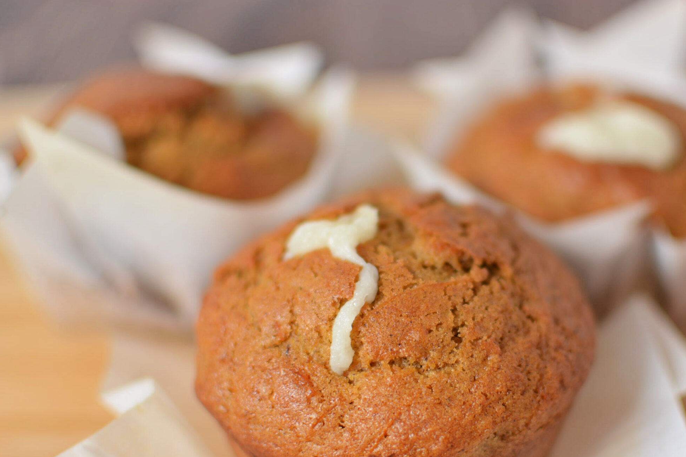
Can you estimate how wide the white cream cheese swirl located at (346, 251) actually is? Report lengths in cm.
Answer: About 1.7 cm, judging by the image.
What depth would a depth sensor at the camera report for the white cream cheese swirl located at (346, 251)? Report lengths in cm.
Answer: 18.2 cm.
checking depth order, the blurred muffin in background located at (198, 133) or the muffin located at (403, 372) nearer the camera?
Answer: Pretty sure it's the muffin.
